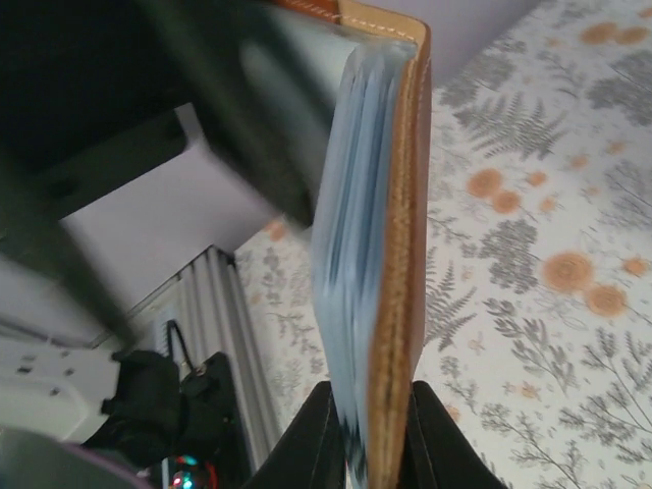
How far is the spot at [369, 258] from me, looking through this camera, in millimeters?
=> 73 millimeters
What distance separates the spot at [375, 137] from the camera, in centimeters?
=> 8.1 centimeters
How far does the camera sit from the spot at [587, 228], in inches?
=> 14.8 inches
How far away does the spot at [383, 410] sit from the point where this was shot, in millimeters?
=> 67 millimeters
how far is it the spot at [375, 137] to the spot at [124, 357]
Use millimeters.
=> 401 millimeters
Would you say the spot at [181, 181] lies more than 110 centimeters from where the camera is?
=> no
